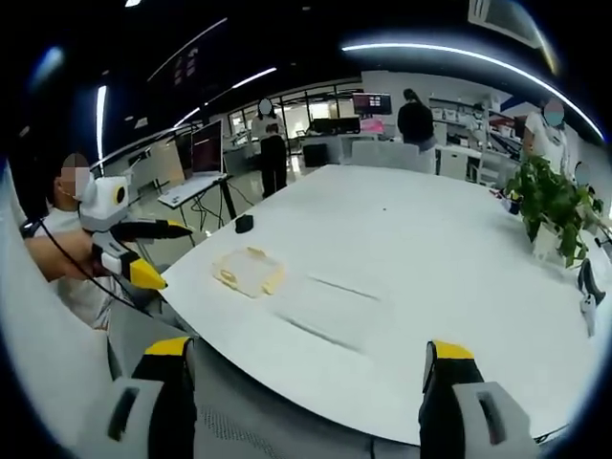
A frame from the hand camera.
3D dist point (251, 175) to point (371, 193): 4.2 m.
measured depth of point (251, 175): 4.4 m.
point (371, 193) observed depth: 0.8 m.
